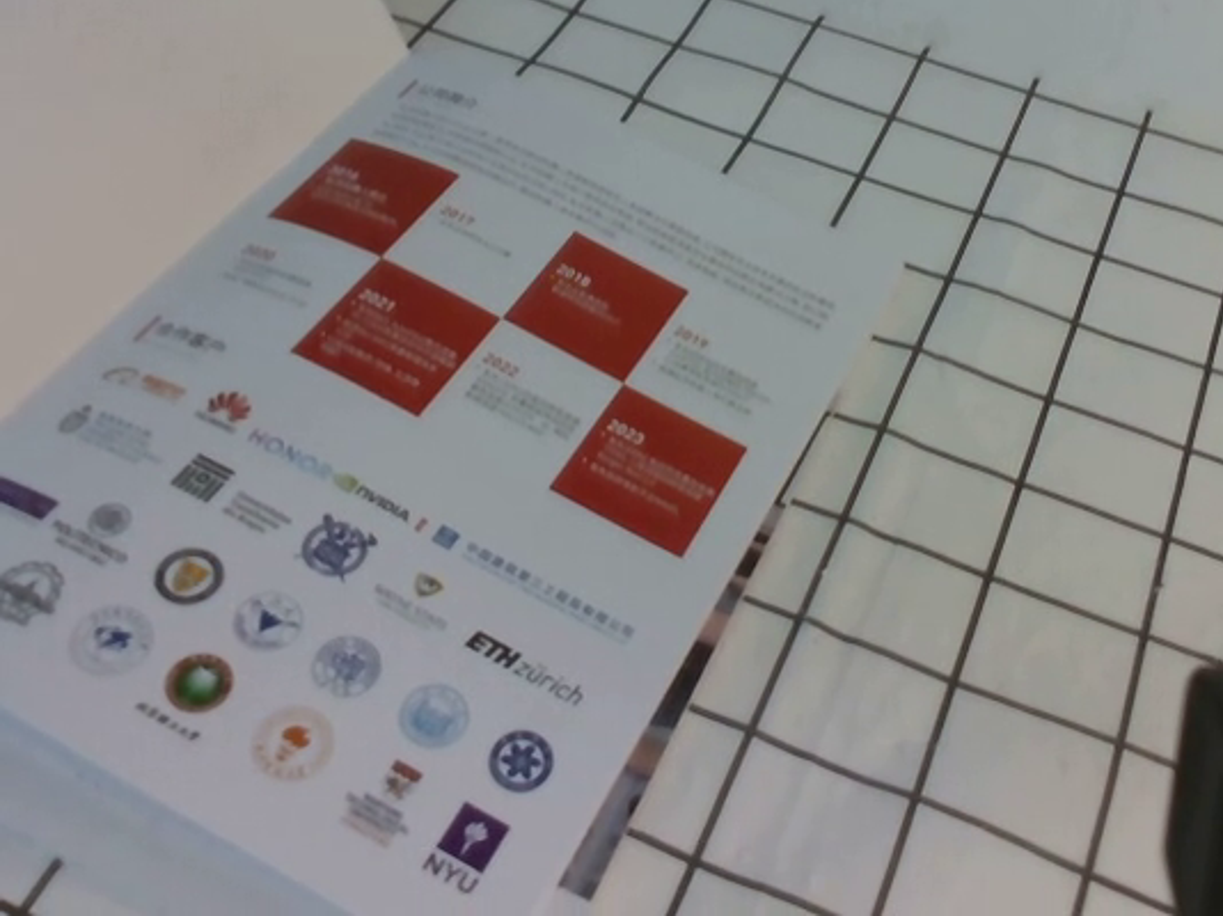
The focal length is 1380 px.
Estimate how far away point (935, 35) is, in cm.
58.8
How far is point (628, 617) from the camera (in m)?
0.407
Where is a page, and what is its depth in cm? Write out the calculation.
Position in the image: (379, 520)
Edges: (130, 309), (697, 631)
Span in pixels = √((697 - 130)² + (631 - 309)²) = 652 px
Real span ≈ 21.4 cm
Depth = focal length × real span / span in pixels = 1380 × 21.4 / 652 = 45.3 cm
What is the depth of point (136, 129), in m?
0.474
